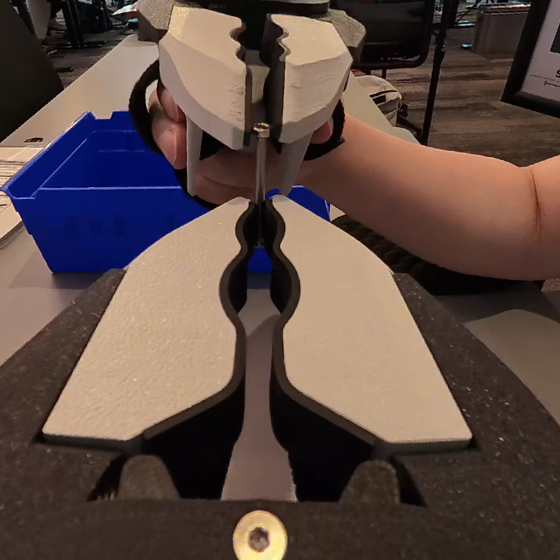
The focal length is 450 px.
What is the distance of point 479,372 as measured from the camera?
0.255 ft

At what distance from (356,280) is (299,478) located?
226 millimetres

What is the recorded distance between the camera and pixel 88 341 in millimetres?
79

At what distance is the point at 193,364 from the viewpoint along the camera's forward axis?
7.6cm

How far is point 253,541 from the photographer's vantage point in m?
0.056

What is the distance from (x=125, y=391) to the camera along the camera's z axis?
0.235ft

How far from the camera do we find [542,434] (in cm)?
7.0

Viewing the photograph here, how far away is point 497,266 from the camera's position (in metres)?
0.355

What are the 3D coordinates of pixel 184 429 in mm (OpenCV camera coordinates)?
(-14, 22, 69)

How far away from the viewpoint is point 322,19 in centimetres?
17.7

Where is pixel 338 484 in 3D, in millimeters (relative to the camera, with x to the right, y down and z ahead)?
(9, 32, 77)

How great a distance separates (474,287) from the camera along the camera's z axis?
1.313 ft

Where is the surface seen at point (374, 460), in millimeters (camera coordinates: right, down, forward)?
(13, 25, 67)
